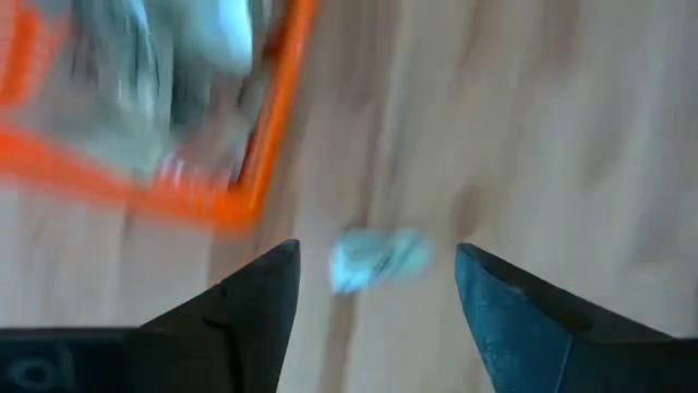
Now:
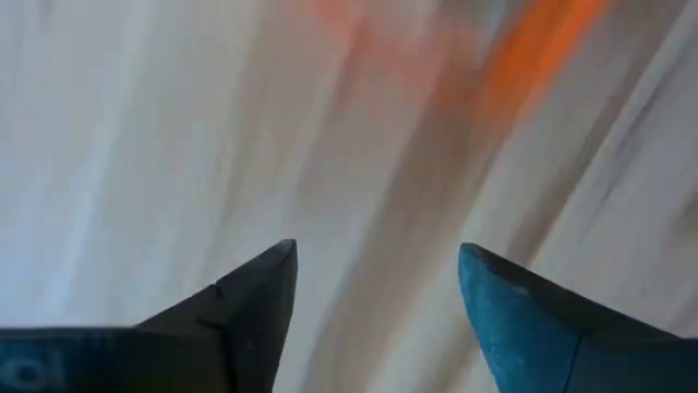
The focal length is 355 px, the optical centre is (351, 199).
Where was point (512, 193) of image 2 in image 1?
[320, 246]
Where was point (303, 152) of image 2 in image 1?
[113, 272]
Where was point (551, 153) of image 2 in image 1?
[341, 203]
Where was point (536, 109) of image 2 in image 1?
[316, 172]
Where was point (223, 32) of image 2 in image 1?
out of view
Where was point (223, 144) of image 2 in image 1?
[19, 292]
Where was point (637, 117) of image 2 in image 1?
[398, 156]
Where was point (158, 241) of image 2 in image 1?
out of view
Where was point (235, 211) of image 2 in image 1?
hidden
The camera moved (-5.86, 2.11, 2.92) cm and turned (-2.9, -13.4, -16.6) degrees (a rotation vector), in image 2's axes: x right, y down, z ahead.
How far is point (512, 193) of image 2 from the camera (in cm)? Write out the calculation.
Match in image 1: (320, 246)
Lens distortion: small
Without the rotation = (320, 246) rotated by (2.9, 13.4, 16.6) degrees = (393, 229)
Parallax in x = 393 - 512 = -119 px
Pixels from centre = 393 - 351 = 42 px
Depth = (focal length × move right - pixels from centre × move ahead) / parallax = (355 × (-5.86) - 42 × 2.92) / (-119) = (-2080.3 - 122.64) / (-119) = -2202.94 / (-119) = 18.5 cm
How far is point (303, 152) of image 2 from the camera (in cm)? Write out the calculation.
Match in image 1: (113, 272)
Lens distortion: small
Without the rotation = (113, 272) rotated by (2.9, 13.4, 16.6) degrees = (212, 195)
Parallax in x = 212 - 303 = -91 px
Pixels from centre = 212 - 351 = -139 px
Depth = (focal length × move right - pixels from centre × move ahead) / parallax = (355 × (-5.86) - (-139) × 2.92) / (-91) = (-2080.3 - (-405.88)) / (-91) = -1674.42 / (-91) = 18.4 cm
